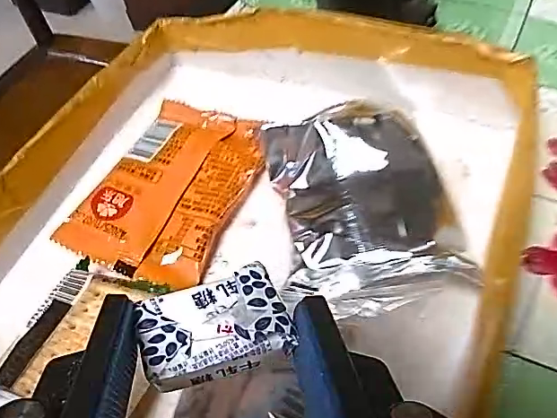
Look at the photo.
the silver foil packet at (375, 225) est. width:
2.2 inches
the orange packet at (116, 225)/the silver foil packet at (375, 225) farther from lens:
the orange packet
